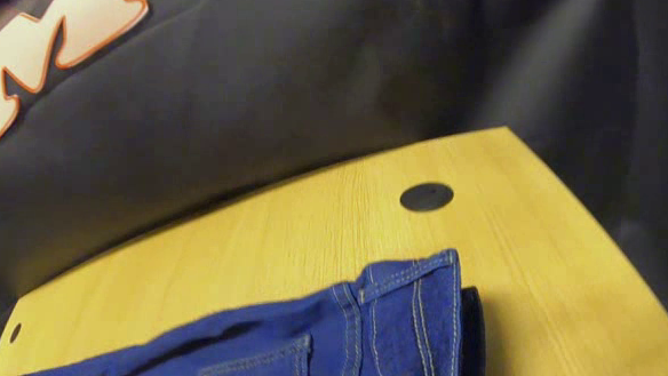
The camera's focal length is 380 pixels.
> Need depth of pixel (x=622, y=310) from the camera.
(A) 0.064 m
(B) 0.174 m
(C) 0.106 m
(B) 0.174 m
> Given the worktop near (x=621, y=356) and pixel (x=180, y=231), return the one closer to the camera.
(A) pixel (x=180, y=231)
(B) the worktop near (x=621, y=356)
(B) the worktop near (x=621, y=356)
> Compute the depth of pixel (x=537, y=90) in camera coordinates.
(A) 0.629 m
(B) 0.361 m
(B) 0.361 m
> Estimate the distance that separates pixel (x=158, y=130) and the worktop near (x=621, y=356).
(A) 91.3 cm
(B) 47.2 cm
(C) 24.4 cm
(B) 47.2 cm
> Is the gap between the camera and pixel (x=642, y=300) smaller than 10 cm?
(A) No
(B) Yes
(A) No
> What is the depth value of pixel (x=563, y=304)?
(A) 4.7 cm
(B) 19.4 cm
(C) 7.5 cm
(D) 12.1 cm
(B) 19.4 cm
